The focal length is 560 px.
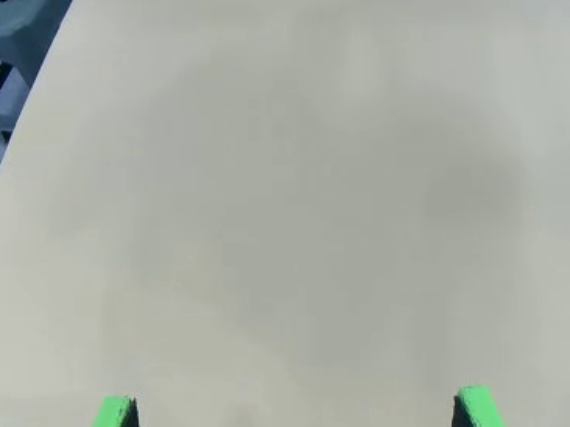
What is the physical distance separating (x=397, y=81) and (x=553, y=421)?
248 millimetres

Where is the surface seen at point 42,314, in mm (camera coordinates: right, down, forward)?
(-149, 60, 323)

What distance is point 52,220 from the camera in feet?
1.155

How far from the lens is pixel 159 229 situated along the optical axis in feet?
1.129

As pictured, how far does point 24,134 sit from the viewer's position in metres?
0.388

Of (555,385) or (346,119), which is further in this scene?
(346,119)

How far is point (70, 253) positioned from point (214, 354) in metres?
0.115

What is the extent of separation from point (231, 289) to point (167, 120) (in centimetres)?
13.2

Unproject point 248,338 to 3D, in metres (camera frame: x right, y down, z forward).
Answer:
(-0.021, 0.070, 0.311)

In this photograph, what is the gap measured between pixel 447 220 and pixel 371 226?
4.8 cm

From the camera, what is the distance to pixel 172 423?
291mm

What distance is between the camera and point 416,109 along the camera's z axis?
1.238 ft

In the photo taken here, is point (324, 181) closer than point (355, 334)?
No

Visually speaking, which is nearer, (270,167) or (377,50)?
(270,167)

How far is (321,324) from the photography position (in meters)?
0.313

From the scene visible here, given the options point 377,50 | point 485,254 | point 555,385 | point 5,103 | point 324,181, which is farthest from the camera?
point 5,103

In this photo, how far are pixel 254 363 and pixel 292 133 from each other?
153 millimetres

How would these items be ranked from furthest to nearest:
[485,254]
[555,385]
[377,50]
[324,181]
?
[377,50], [324,181], [485,254], [555,385]

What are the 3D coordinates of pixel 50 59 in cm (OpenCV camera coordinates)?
(-18.9, -12.6, 42.2)

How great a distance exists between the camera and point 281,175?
0.358m

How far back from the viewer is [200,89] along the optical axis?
1.291 ft

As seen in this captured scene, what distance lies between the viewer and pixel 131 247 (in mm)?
340

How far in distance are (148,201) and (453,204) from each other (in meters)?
0.192
